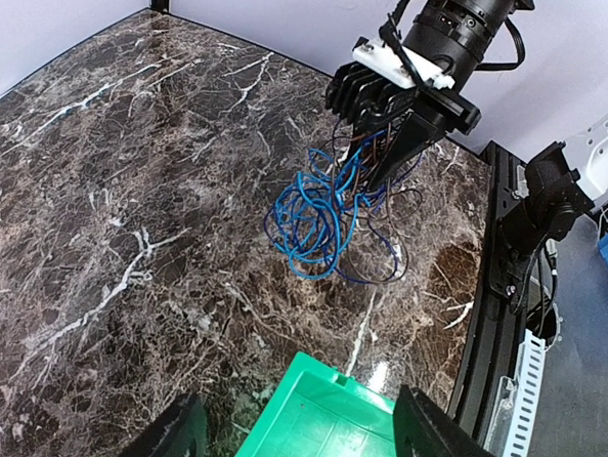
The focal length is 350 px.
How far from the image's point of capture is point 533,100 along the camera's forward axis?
470 millimetres

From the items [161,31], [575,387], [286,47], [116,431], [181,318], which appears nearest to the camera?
[116,431]

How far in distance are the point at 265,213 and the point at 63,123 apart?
0.958ft

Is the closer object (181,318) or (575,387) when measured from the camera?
(181,318)

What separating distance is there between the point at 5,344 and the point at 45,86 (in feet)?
1.223

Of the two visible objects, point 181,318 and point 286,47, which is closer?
point 181,318

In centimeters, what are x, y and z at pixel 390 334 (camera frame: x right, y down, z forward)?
(8.4, 10.3, 32.5)

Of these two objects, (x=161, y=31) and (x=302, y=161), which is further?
(x=161, y=31)

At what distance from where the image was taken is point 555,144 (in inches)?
12.87

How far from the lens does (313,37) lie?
1.846 feet

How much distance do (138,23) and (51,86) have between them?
22.2 cm

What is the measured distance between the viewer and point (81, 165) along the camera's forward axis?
339mm

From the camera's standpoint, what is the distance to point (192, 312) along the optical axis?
29.3 centimetres

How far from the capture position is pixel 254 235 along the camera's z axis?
348mm

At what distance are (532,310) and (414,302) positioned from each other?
0.186 m

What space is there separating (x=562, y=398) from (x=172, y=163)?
21.68 inches

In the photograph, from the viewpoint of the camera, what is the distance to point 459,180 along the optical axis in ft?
1.553

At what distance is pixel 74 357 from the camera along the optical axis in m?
0.241

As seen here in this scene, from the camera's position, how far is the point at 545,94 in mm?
453

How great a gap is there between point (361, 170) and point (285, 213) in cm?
11.9

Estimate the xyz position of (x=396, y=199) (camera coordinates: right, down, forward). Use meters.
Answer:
(0.113, -0.035, 0.420)

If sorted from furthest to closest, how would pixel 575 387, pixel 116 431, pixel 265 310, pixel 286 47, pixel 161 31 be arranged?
1. pixel 286 47
2. pixel 161 31
3. pixel 575 387
4. pixel 265 310
5. pixel 116 431

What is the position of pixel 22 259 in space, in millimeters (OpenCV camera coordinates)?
(-277, 32, 267)
